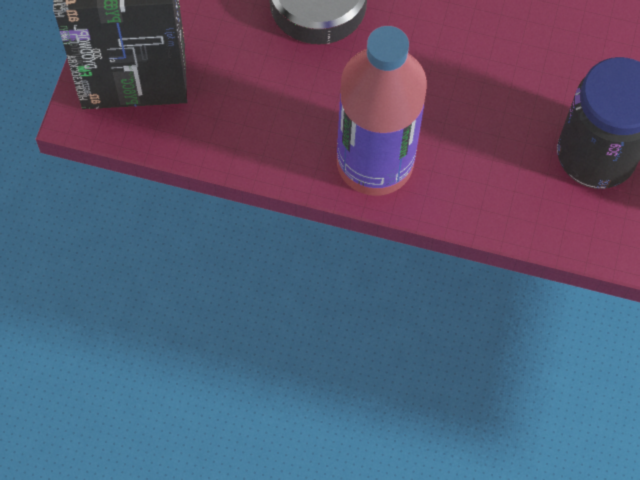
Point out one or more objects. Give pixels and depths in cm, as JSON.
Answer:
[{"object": "box", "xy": [124, 51], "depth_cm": 116.4}, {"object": "jar", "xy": [603, 125], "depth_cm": 113.0}]

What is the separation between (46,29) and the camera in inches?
79.97

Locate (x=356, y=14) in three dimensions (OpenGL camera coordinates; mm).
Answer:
(31, 193, -1253)

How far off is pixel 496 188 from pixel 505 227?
0.036 m

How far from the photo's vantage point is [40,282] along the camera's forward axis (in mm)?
1886

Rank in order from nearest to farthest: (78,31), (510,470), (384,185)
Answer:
1. (78,31)
2. (384,185)
3. (510,470)

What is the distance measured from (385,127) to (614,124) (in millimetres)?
177

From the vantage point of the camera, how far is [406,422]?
1.821 meters

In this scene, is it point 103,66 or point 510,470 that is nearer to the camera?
point 103,66

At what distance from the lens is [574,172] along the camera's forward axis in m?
1.212

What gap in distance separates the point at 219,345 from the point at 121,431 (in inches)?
6.41

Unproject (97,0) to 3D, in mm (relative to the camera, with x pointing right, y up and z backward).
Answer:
(-167, 180, -1104)

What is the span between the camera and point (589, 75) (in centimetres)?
114.0

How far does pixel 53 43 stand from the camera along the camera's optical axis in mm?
2023

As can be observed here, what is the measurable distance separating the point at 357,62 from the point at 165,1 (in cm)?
15.2

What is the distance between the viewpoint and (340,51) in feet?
4.178

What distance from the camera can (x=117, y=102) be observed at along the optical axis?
4.070 ft

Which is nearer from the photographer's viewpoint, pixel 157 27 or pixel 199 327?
pixel 157 27
